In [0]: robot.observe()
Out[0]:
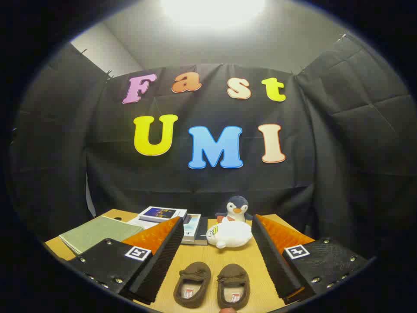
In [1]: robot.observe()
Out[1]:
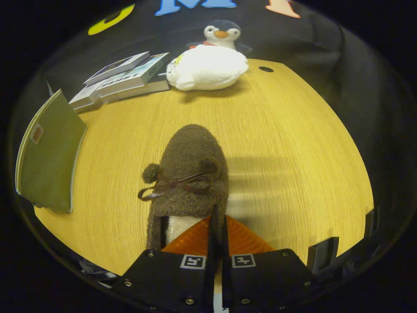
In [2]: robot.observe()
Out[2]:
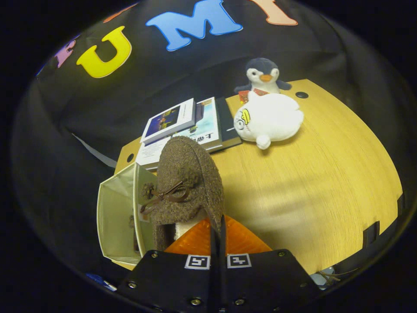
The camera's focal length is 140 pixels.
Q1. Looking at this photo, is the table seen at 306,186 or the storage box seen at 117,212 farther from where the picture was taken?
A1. It's the storage box.

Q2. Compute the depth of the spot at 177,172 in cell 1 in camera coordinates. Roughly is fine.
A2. Maybe 0.15 meters.

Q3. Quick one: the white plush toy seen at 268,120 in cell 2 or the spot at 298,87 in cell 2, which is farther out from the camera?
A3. That would be the spot at 298,87 in cell 2.

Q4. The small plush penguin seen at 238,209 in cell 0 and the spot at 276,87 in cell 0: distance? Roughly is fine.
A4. Roughly 1.08 meters in a straight line.

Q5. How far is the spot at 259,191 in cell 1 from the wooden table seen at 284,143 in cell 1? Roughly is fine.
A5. That's roughly 0.11 meters.

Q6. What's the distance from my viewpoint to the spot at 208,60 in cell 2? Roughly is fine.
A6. Depth: 0.51 meters.

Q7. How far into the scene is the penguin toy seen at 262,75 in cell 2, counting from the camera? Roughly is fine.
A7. Estimated at 0.33 meters.

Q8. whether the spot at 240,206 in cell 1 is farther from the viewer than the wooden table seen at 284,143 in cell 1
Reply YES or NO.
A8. NO

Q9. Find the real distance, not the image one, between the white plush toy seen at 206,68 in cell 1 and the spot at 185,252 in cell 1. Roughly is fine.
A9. About 0.33 meters apart.

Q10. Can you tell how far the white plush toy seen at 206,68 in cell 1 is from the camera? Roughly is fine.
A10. Close to 0.24 meters.

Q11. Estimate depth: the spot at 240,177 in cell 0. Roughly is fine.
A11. Around 0.90 meters.

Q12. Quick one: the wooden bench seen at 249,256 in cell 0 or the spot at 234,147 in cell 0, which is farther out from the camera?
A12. The spot at 234,147 in cell 0 is more distant.

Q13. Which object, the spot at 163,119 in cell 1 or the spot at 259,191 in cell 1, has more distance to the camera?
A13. The more distant is the spot at 163,119 in cell 1.

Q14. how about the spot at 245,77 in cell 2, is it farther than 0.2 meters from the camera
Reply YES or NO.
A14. YES

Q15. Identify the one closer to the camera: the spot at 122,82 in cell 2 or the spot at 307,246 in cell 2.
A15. The spot at 307,246 in cell 2 is nearer.

